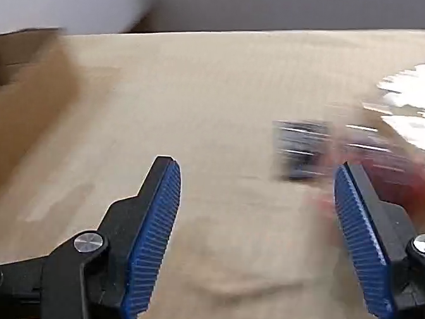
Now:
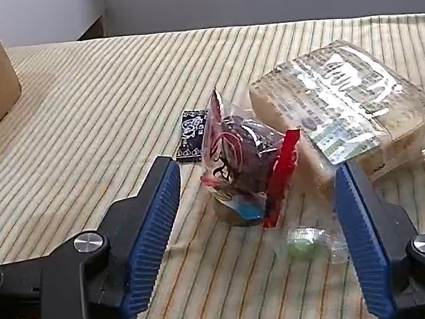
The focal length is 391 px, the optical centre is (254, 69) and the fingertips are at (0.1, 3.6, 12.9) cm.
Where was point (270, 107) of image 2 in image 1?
[386, 126]
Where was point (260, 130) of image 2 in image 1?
[389, 152]
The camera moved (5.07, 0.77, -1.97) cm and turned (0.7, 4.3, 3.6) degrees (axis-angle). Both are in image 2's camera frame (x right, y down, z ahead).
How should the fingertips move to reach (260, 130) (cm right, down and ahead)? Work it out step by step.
In image 1: (389, 152)
Lens distortion: large, but it has little effect on this depth
Without the rotation = (389, 152) rotated by (-0.7, -4.3, -3.6) degrees = (362, 147)
Disparity in x = 362 - 260 = 102 px
Pixels from centre = 362 - 254 = 108 px
Depth = (focal length * move right - pixels from centre * move ahead) / disparity = (391 * 5.07 - 108 * (-1.97)) / 102 = (1982.37 - (-212.76)) / 102 = 2195.13 / 102 = 21.5 cm
Right of the camera = (x - centre x) * depth / focal length = (260 - 254) * 21.5 / 391 = 0.3 cm
Down from the camera = (y - centre y) * depth / focal length = (130 - 69) * 21.5 / 391 = 3.4 cm
From the fingertips = (right, down, depth) - fingertips = (0.3, 3.4, 21.5) - (0.1, 3.6, 12.9) = (0.2, -0.2, 8.6) cm
Between the fingers? no
